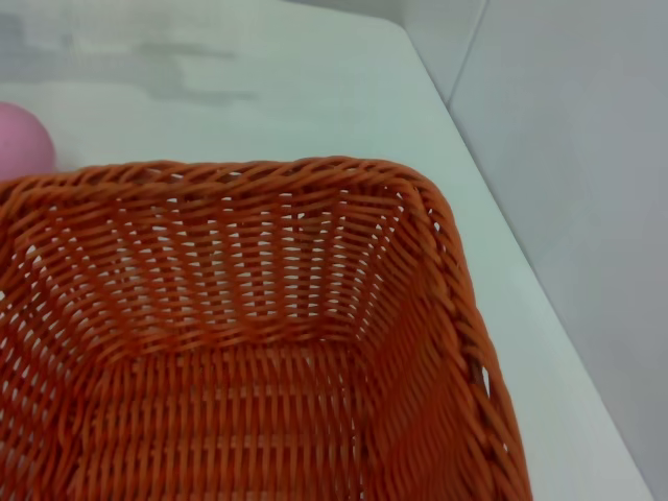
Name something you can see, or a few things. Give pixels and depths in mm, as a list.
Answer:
- basket [252,356]: 351 mm

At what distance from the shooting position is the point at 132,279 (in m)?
0.31

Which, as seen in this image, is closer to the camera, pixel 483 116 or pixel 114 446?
pixel 114 446

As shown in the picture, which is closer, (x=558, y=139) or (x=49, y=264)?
(x=49, y=264)

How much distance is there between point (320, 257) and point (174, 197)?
3.16 inches

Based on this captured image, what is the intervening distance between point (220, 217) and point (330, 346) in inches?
4.38

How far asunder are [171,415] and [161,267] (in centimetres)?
7.5

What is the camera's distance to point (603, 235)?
0.38 m

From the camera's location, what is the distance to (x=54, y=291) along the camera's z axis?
292mm

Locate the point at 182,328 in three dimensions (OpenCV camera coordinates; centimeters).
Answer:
(-8.5, 4.1, 33.8)

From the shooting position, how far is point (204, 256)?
1.005 feet

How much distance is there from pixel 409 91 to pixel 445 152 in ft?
0.32

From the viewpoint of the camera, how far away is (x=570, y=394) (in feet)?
1.27

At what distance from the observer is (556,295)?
0.43m

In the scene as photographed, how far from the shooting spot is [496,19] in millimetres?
507

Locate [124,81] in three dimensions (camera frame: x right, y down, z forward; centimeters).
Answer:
(-17.6, -13.9, 51.9)

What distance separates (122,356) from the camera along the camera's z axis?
1.100ft
